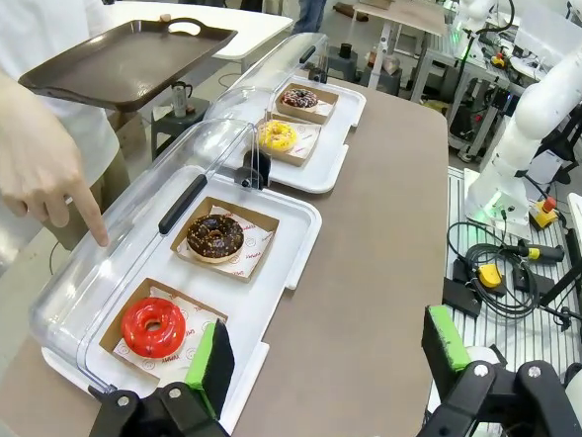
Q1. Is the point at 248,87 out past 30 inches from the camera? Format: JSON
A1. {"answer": false}

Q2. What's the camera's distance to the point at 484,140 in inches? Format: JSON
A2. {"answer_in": 89.5}

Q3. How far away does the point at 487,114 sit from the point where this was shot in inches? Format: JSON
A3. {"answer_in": 81.2}

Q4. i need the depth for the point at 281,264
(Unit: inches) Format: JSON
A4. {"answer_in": 22.8}

